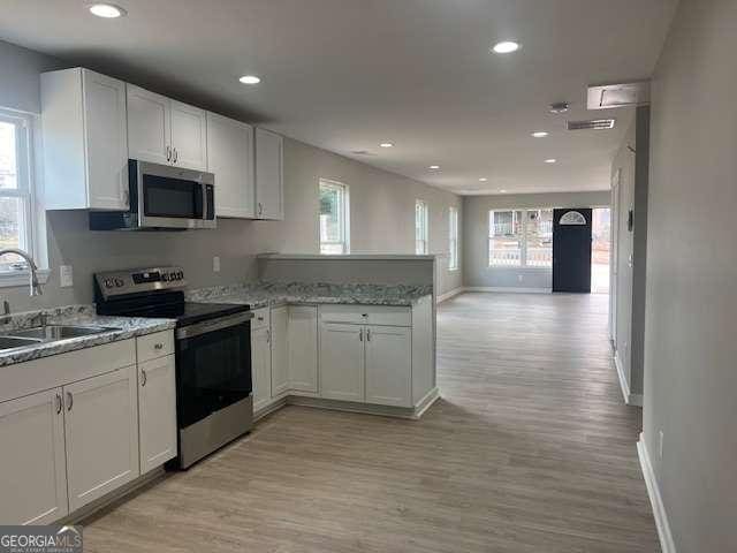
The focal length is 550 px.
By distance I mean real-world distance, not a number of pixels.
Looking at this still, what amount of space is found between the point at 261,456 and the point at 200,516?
775mm

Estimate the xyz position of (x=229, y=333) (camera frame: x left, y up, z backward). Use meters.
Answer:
(0.93, -0.38, -3.67)

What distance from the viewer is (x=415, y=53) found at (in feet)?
10.5

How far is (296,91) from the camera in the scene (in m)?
4.00

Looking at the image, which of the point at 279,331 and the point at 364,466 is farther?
the point at 279,331

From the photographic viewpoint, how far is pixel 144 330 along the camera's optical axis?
117 inches

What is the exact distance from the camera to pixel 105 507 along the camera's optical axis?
2842 mm

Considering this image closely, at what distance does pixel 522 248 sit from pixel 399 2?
11.7 metres

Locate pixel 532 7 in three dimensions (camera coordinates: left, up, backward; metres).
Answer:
(-0.78, 1.28, -2.60)

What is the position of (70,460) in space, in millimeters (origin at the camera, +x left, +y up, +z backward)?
(1400, -864, -2574)

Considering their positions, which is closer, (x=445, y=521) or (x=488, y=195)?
(x=445, y=521)

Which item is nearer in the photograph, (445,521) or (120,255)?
(445,521)

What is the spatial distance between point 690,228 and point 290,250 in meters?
4.25

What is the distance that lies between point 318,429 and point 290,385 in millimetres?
641

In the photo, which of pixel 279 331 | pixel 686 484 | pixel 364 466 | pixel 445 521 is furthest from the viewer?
pixel 279 331

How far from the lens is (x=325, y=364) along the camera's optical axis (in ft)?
14.5

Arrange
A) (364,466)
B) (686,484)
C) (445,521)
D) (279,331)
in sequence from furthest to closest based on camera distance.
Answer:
(279,331) > (364,466) > (445,521) > (686,484)

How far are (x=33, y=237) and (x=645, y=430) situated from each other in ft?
12.5

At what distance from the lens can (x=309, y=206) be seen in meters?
6.15

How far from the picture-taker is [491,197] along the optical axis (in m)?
13.7

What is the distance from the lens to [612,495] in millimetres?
2947

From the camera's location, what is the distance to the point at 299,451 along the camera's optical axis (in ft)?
11.8

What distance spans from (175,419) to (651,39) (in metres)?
3.46
